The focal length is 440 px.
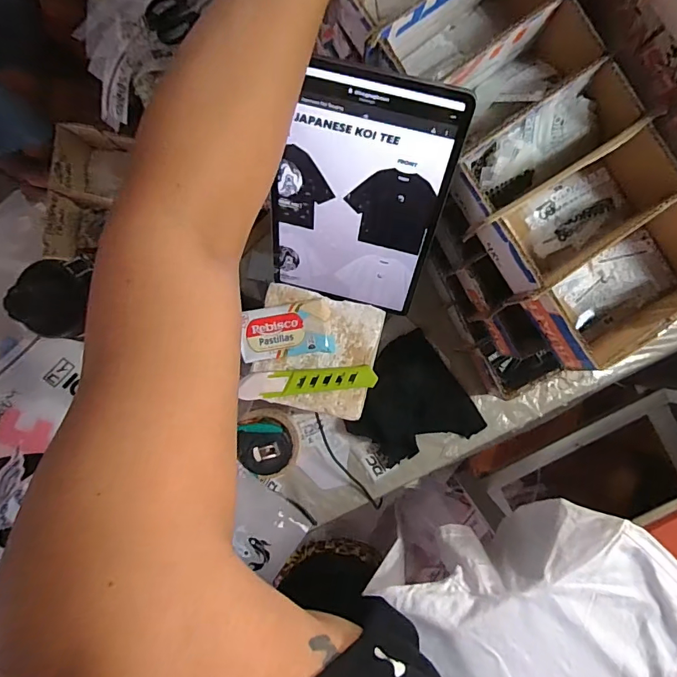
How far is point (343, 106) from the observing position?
357 mm

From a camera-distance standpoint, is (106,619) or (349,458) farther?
(349,458)

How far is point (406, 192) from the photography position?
0.398m

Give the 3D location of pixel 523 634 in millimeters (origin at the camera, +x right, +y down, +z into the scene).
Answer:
(202, 322, 470)

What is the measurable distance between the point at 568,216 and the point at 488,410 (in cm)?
27.7

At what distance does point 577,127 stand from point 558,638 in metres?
0.529

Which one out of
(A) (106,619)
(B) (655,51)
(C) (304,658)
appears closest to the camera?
(A) (106,619)

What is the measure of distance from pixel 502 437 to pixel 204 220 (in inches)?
19.92

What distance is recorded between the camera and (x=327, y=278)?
1.652 feet

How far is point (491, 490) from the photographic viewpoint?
3.619 feet

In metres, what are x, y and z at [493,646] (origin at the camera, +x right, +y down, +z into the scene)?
(0.171, 0.338, 0.475)

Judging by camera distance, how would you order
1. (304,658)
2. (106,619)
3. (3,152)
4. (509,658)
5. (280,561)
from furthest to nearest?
1. (3,152)
2. (280,561)
3. (509,658)
4. (304,658)
5. (106,619)

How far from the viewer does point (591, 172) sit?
1.453ft

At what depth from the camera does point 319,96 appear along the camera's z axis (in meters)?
0.355

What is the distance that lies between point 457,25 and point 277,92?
277 mm

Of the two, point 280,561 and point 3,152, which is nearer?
point 280,561

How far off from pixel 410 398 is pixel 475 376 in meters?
0.094

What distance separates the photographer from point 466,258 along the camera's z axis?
0.459 meters

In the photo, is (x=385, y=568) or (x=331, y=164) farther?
(x=385, y=568)

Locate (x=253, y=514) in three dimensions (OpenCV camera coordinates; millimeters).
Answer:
(-116, 242, 609)

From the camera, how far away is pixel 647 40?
39.2cm

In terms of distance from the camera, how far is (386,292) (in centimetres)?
50.1

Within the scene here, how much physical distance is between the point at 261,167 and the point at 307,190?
0.455ft
